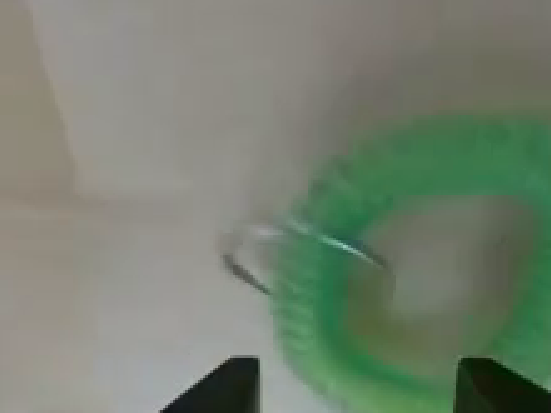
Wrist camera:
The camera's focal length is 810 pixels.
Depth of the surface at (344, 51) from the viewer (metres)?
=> ~0.107 m
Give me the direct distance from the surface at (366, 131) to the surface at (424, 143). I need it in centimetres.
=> ~0.8 cm
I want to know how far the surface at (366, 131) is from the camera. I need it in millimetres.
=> ~111 mm
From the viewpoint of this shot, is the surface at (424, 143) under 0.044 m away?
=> no
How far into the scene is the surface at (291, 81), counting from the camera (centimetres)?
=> ~11.1 cm
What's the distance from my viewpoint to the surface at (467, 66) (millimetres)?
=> ~104 mm
